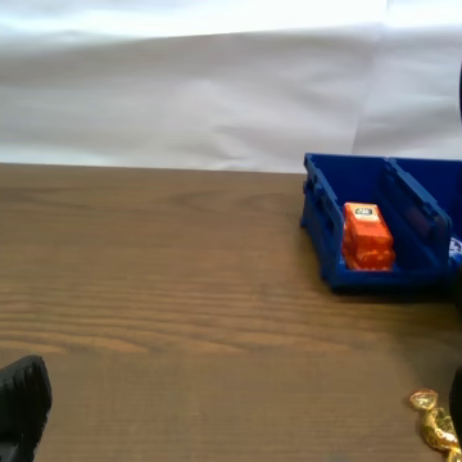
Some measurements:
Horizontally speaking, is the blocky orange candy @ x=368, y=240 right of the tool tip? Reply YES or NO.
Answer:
YES
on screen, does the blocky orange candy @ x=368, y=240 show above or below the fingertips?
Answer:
above
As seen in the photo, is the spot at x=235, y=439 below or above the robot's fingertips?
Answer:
below
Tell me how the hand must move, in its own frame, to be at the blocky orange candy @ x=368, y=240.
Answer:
right by 105 millimeters / down by 114 millimeters / forward by 296 millimeters
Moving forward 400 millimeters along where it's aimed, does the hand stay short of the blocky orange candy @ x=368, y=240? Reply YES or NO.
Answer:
NO
